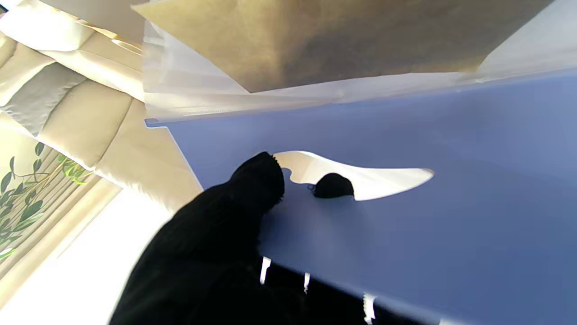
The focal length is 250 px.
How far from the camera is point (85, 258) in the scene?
0.436 meters

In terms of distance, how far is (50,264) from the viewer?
17.46 inches

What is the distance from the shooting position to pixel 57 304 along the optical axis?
40.2 centimetres

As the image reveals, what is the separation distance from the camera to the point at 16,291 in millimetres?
425

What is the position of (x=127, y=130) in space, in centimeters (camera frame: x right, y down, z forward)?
(-37.4, -9.1, 60.2)

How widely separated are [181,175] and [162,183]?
4.2 centimetres

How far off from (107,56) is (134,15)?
24.4cm

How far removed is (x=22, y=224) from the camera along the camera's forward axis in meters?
0.517

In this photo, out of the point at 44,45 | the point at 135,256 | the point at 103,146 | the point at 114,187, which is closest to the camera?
the point at 135,256

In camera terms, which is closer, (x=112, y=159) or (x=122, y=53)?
(x=112, y=159)

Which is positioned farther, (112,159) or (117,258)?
(112,159)

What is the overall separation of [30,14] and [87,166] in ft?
2.129

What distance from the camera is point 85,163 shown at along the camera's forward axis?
0.571 meters

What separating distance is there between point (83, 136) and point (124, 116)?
0.107 meters

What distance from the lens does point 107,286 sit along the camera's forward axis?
403mm

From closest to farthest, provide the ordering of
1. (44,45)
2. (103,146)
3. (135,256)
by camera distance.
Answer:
(135,256) → (103,146) → (44,45)

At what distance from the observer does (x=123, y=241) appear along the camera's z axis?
440 mm

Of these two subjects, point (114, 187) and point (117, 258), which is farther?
point (114, 187)

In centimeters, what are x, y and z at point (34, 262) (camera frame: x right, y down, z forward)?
(-45.8, 17.9, 45.1)

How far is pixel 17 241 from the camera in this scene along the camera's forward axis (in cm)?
49.0

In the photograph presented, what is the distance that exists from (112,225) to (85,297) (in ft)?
0.396

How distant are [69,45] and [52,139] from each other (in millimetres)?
285

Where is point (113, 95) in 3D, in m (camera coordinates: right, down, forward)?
(-0.440, -0.189, 0.648)
